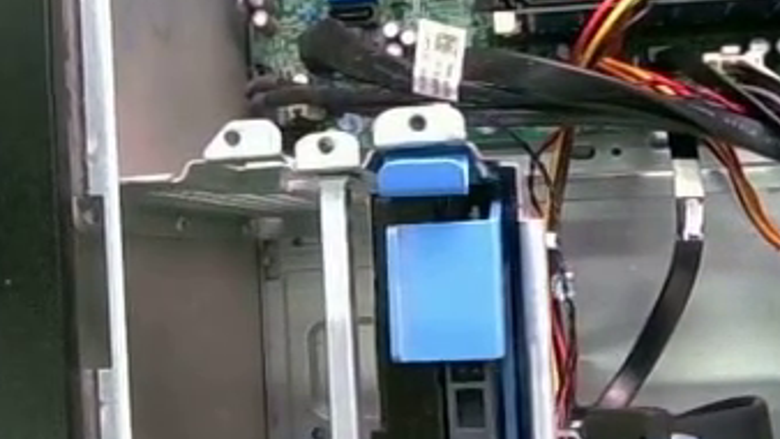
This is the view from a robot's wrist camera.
For the blue plastic block located at <446, 266>, the width is 22mm.
From the viewpoint of this photo, the blue plastic block located at <446, 266> is 173mm away.
